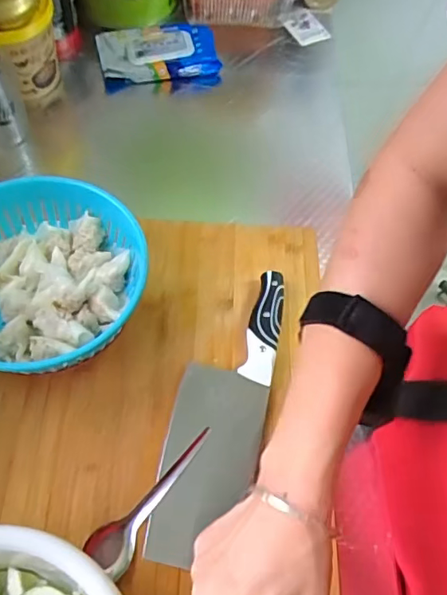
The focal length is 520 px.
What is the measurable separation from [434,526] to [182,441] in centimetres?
23.1

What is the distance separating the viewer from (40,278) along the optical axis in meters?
0.54

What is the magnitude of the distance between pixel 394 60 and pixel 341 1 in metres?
0.25

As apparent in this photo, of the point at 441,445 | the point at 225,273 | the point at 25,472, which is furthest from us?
the point at 225,273

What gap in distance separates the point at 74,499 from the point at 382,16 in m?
0.94

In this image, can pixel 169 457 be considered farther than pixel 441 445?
Yes

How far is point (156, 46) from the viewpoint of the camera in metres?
0.79

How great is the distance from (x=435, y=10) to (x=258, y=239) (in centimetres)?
68.9

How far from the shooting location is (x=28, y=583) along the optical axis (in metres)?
0.41

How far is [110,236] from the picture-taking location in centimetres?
57.1

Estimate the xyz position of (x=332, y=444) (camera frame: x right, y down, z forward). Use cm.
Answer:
(6.1, 8.3, 29.8)

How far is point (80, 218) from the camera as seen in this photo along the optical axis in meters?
0.57

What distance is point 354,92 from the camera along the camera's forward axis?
1.12 m

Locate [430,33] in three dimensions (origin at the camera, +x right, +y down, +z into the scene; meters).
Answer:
(0.403, -0.516, 1.044)

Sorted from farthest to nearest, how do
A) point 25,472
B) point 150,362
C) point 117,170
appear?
point 117,170 > point 150,362 > point 25,472

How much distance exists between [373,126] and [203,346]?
0.87 metres

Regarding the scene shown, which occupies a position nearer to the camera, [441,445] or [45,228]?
[441,445]

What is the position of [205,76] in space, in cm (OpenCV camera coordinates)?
(-2.7, -33.2, 78.8)

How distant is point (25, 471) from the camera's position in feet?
1.59

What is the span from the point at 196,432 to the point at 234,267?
8.00 inches

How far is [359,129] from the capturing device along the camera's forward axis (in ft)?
4.00

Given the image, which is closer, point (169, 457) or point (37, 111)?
point (169, 457)

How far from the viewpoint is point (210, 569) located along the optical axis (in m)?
0.29
